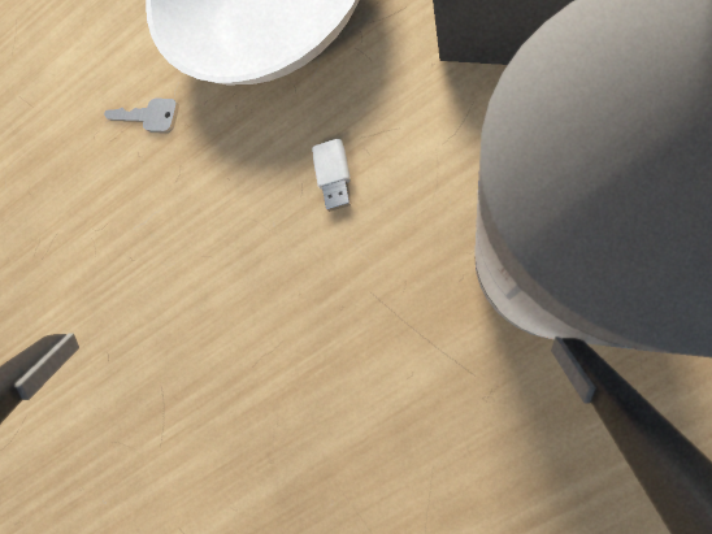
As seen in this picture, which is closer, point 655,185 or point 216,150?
point 655,185

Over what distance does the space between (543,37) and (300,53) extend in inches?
5.46

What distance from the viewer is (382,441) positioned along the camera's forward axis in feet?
0.564

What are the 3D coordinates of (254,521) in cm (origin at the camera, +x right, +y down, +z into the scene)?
(-4.6, 11.4, 18.2)

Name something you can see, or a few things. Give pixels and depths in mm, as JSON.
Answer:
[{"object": "bottle", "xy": [643, 163], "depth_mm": 43}, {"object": "plug", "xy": [333, 173], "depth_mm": 189}, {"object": "bowl", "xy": [251, 7], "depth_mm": 223}, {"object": "key", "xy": [150, 114], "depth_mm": 233}]

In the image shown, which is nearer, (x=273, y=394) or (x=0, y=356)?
(x=273, y=394)

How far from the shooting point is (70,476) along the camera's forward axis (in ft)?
0.698

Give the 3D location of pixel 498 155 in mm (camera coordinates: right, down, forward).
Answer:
(23, -18, 64)

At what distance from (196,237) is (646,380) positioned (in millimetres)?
214

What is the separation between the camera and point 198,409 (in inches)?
7.81

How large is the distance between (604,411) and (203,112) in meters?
0.233

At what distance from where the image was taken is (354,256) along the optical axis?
0.188 meters

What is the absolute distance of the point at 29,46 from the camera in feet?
0.908

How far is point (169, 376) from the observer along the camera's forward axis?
0.675ft

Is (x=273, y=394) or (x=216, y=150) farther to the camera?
(x=216, y=150)

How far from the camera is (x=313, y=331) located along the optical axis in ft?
0.616

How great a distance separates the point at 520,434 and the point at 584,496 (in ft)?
0.096

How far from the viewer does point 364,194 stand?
191 mm
